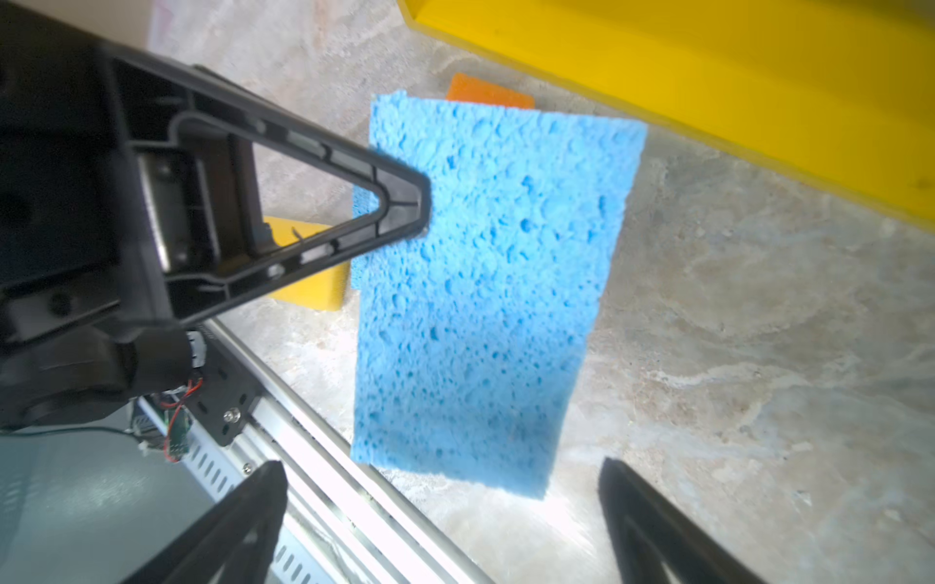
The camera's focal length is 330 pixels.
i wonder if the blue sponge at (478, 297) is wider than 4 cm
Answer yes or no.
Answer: Yes.
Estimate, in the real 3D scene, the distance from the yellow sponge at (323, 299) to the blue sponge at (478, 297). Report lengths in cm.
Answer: Estimated: 21.7 cm.
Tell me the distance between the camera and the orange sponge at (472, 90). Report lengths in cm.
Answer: About 25.8 cm.
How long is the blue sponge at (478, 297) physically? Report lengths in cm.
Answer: About 11.1 cm.
